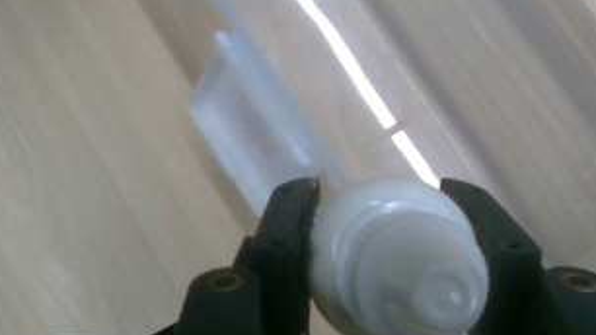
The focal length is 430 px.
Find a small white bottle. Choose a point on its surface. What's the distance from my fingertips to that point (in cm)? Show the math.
Where the fingertips would meet: at (369, 207), depth ≈ 11.2 cm
Small white bottle: at (396, 261), depth ≈ 7.2 cm
Ahead = object depth - fingertip depth = 7.2 - 11.2 = -4.0 cm
Right of the fingertips ≈ 0.1 cm
Down from the fingertips ≈ 0.7 cm
Straight-line distance = √(ahead² + right² + down²) = √((-4.0)² + 0.1² + 0.7²) = 4.1 cm
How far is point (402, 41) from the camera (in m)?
0.265
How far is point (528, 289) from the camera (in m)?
0.077
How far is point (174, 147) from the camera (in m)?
0.253
